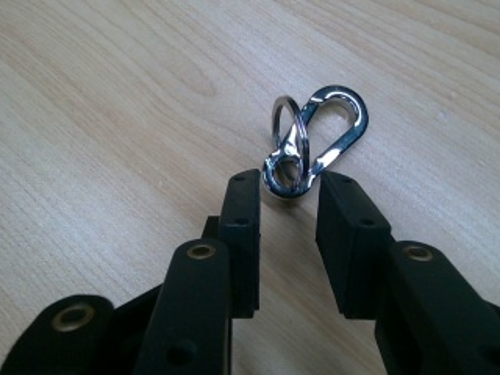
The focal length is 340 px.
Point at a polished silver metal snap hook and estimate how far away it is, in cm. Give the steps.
Pixel: (288, 175)
Edges: (275, 105), (332, 161)
Apparent size = √((332 − 275)² + (161 − 105)²) = 80 px
Actual size ≈ 2.9 cm
Distance from the camera = focal length × actual size / apparent size = 340 × 2.9 / 80 = 12.3 cm
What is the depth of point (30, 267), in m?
0.119
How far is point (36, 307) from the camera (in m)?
0.116
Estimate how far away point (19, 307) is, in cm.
11.6
